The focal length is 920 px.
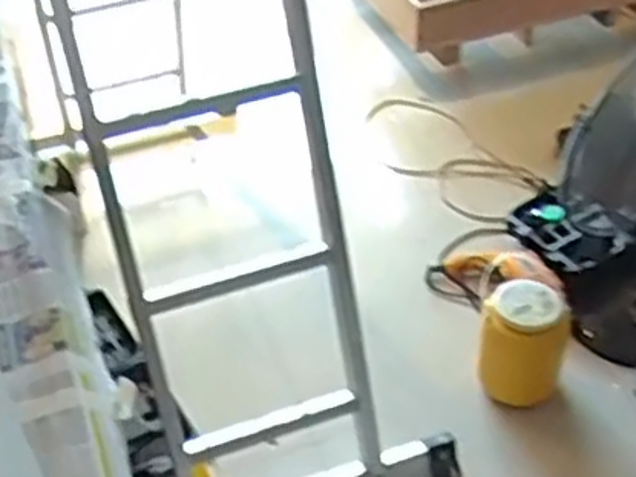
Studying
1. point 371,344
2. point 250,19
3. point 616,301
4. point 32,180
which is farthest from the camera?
point 250,19

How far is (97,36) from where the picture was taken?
2.281 m

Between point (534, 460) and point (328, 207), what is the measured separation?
63.6cm

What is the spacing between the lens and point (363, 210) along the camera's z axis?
210.5cm

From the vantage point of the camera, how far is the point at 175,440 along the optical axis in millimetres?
1447

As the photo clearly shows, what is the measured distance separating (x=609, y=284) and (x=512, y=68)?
85.7cm

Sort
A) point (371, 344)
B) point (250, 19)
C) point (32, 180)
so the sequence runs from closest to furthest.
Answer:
point (32, 180), point (371, 344), point (250, 19)

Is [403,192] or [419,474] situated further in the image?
[403,192]

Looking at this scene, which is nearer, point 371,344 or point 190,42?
point 371,344

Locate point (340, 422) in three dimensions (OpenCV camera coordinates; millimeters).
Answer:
(39, 309, 1552)

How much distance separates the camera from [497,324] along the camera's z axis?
1.647 metres

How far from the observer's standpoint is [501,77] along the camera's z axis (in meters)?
2.521

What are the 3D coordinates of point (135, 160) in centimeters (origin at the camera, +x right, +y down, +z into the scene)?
(-49.0, -21.0, 246.1)

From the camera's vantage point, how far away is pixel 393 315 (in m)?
1.984

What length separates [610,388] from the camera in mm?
1747

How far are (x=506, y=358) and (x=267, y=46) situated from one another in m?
0.955

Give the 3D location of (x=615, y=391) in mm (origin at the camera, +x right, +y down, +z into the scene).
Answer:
(555, 286, 1740)

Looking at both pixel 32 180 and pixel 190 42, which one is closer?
pixel 32 180

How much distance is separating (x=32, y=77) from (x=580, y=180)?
1.381 meters

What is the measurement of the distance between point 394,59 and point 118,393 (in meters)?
1.983

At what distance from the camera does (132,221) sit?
2.514m

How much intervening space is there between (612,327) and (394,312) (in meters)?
0.444

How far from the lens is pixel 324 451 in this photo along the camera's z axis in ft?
5.127
